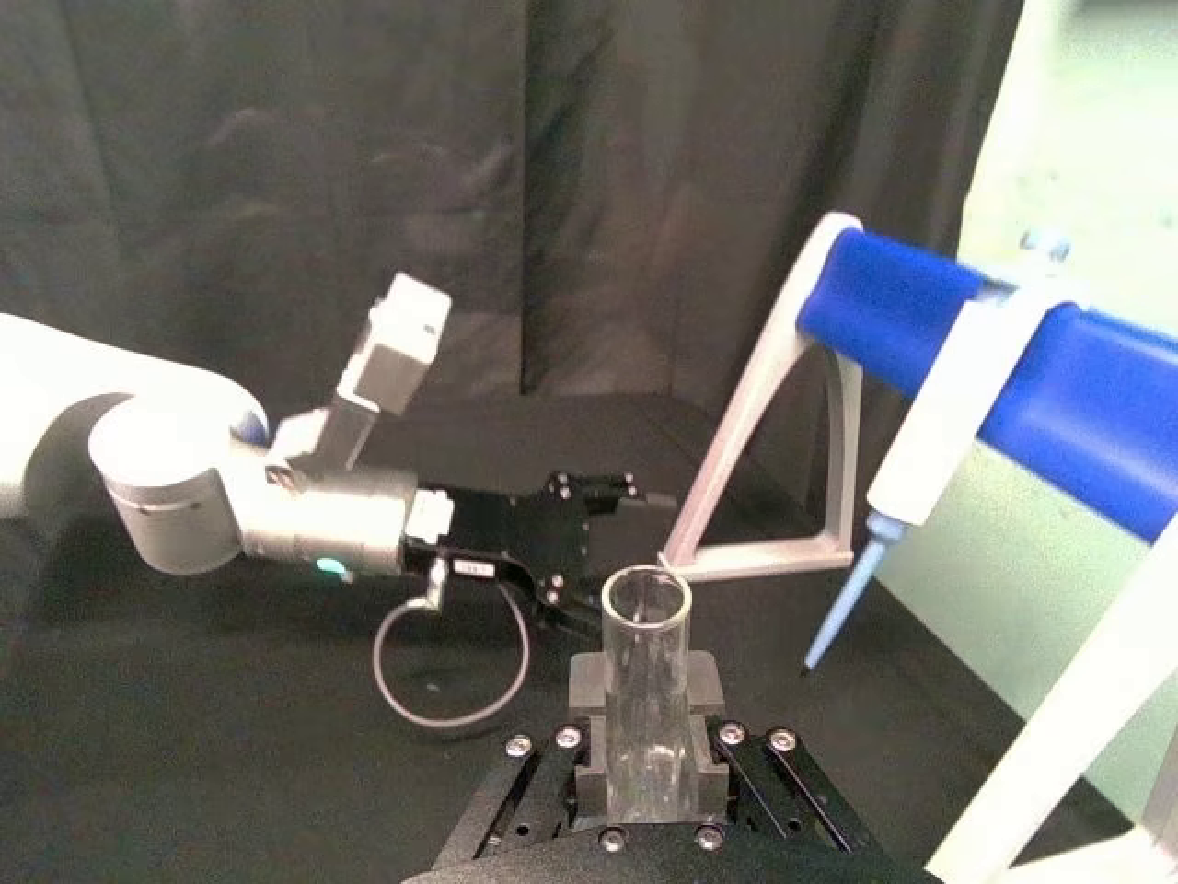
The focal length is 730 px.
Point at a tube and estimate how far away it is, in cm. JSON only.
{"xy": [645, 597], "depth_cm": 14.4}
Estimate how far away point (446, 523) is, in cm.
38.1
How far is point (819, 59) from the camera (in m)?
0.722
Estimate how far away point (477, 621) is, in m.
0.487
